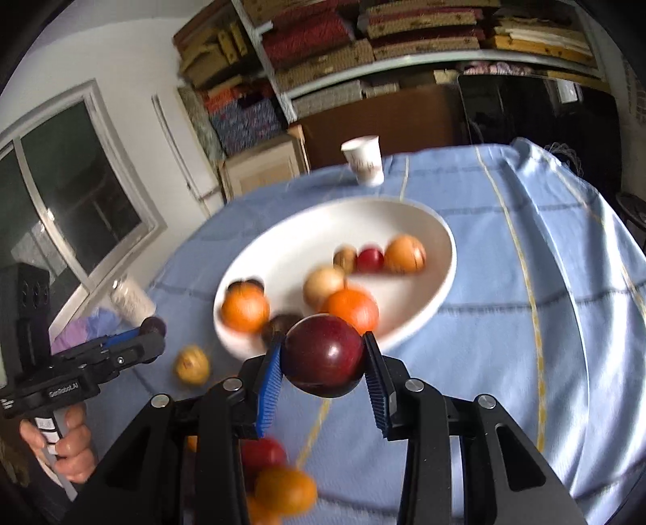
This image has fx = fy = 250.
Input: A laser rangefinder at the camera fires one pulse that strikes both the paper cup and the small red tomato near [371, 257]. Does the reflection off the paper cup come back earlier?
Output: no
Input: Someone says the small red tomato near [371, 257] is farther from the camera than the paper cup. Are they right?
Output: no
Input: Turned a quarter turn clockwise, would the paper cup sit above the orange-brown round fruit near [245, 307] in the picture?
Output: no
Input: Suppose the picture is reflected across a vertical line. Would the orange-brown round fruit near [245, 307] then sit to the right or left of the paper cup?
Output: right
